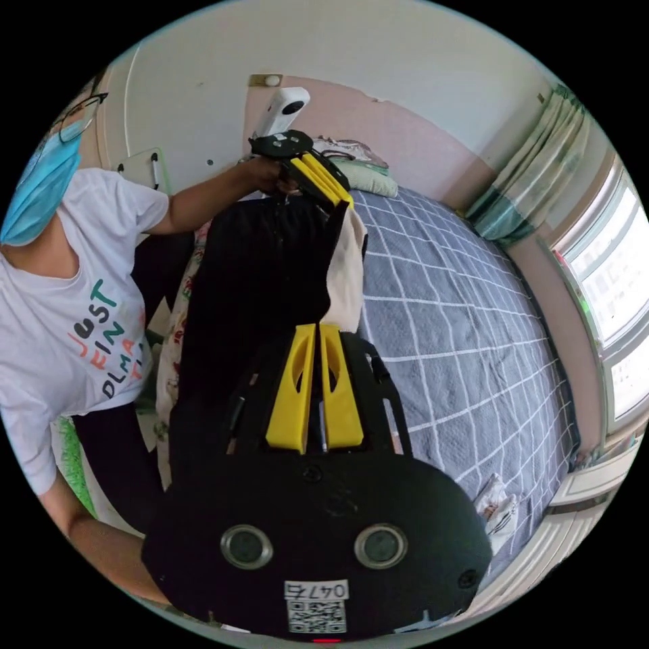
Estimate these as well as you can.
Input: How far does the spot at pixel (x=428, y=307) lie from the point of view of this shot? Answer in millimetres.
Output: 517 mm.
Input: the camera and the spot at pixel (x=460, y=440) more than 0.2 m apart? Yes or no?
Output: Yes.
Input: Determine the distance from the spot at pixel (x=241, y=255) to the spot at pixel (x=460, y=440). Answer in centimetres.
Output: 71.9 cm.
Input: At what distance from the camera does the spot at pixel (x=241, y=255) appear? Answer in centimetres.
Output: 41.7 cm.
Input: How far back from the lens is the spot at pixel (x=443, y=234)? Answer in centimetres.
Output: 80.9 cm.
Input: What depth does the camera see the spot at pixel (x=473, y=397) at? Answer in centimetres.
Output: 42.9 cm.
